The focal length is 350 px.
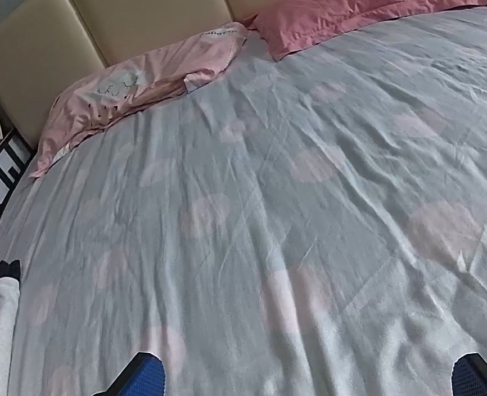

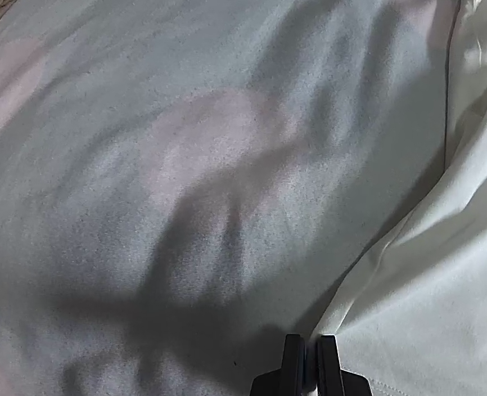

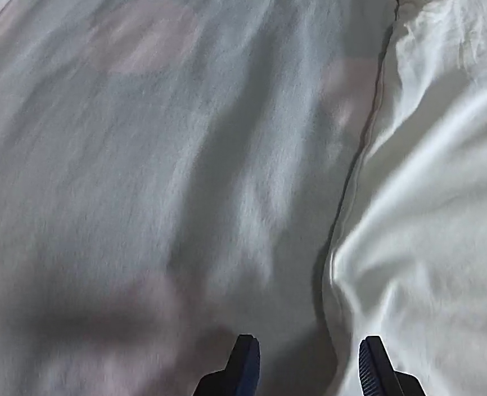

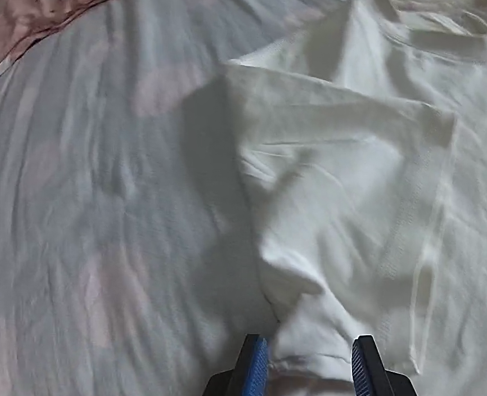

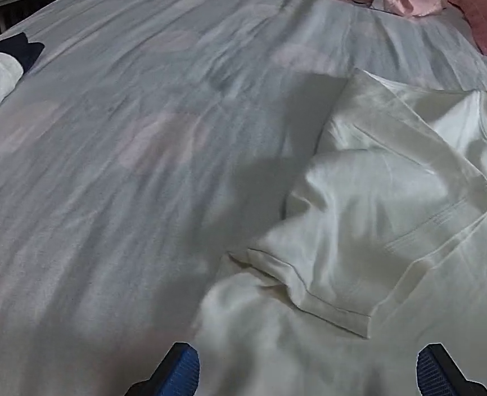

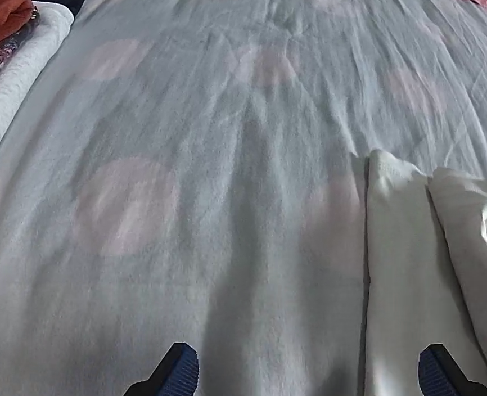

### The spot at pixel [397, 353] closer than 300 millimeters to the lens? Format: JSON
{"value": true}

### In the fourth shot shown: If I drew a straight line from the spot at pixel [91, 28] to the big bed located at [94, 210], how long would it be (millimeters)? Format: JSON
{"value_mm": 369}

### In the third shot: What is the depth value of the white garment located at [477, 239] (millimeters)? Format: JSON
{"value_mm": 163}

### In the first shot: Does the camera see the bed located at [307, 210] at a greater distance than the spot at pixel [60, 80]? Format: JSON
{"value": false}

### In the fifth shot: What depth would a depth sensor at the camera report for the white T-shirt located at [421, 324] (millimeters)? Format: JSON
{"value_mm": 150}

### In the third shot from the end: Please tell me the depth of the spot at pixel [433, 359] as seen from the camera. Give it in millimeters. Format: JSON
{"value_mm": 136}

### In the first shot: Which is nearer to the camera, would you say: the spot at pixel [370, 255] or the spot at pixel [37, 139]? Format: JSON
{"value": "spot at pixel [370, 255]"}

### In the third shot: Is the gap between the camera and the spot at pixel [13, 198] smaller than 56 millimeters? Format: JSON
{"value": false}

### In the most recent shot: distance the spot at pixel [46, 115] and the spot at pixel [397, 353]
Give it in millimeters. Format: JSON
{"value_mm": 315}

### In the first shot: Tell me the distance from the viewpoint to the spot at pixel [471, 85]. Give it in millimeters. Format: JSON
{"value_mm": 421}

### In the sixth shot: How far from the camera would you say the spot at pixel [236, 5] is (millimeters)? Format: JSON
{"value_mm": 375}

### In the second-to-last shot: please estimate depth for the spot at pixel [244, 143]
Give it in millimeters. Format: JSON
{"value_mm": 244}

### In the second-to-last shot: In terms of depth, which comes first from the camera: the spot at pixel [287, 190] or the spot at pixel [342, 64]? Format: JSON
{"value": "spot at pixel [287, 190]"}

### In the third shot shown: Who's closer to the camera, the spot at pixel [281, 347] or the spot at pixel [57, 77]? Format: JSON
{"value": "spot at pixel [281, 347]"}

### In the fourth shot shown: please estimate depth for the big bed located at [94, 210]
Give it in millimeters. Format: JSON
{"value_mm": 258}

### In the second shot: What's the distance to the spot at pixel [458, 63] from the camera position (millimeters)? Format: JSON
{"value_mm": 180}

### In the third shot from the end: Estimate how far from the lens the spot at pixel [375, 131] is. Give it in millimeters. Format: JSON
{"value_mm": 208}

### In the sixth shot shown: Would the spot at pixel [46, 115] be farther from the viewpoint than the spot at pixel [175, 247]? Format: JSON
{"value": true}

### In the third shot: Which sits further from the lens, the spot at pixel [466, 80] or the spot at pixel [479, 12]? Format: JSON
{"value": "spot at pixel [479, 12]"}

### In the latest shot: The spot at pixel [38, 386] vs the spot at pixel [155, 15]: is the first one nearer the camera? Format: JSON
{"value": true}

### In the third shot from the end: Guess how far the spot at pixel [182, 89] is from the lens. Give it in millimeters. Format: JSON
{"value_mm": 294}

